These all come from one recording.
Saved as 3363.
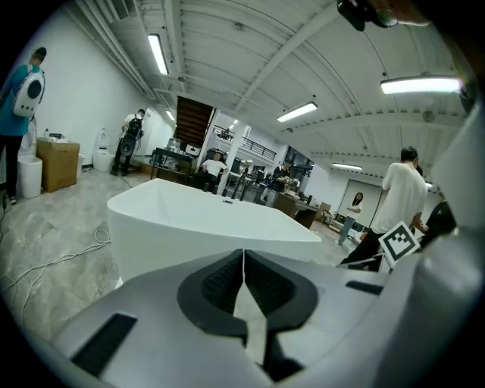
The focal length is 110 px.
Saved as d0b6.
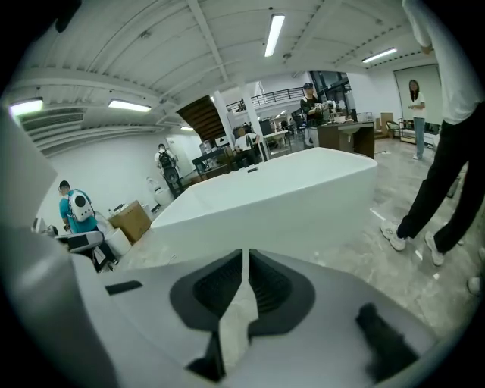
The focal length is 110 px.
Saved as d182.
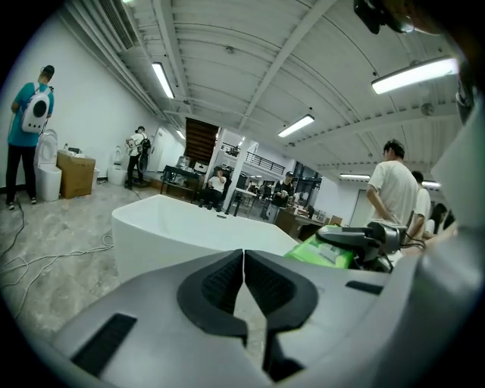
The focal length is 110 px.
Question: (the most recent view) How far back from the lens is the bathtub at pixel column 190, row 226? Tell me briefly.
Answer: Close to 1.12 metres.

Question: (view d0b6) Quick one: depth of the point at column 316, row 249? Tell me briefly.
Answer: The depth is 0.65 metres.

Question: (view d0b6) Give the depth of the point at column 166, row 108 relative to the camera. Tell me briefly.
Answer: Roughly 2.89 metres.

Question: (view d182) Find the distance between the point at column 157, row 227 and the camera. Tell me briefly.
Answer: Roughly 0.93 metres.

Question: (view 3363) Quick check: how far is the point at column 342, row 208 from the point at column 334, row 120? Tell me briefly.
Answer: Somewhere around 4.81 metres.

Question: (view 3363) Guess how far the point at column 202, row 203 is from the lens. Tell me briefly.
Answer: Somewhere near 1.06 metres.

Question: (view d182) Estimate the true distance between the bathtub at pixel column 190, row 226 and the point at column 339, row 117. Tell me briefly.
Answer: About 3.33 metres apart.

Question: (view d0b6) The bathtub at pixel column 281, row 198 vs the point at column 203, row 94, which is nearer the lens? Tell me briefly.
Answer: The nearer one is the bathtub at pixel column 281, row 198.

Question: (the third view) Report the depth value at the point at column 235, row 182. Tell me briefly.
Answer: The depth is 3.83 metres.

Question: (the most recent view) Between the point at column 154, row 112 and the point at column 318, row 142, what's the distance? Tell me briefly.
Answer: My estimate is 5.75 metres.

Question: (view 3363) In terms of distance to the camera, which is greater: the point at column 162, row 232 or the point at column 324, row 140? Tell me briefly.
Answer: Probably the point at column 324, row 140.

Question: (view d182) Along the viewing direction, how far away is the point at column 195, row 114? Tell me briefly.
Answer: Estimated at 3.27 metres.

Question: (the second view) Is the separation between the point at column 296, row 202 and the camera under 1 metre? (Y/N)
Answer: Y

